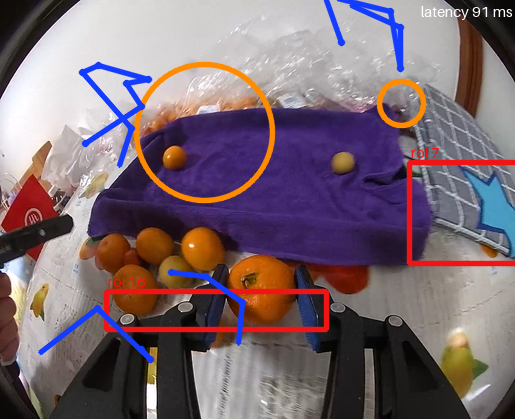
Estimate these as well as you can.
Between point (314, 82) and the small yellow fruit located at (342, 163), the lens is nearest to the small yellow fruit located at (342, 163).
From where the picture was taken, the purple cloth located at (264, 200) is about 18.8 cm away.
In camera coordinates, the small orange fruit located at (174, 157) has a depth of 22.9 cm.
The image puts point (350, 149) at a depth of 22.5 cm.
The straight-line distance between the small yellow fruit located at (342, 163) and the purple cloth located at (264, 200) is 9.0 cm.
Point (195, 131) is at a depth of 29.5 cm.
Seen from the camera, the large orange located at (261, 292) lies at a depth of 9.5 cm.
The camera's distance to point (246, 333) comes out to 11.8 cm.
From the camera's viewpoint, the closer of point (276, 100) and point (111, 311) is point (111, 311).
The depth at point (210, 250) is 13.7 cm.
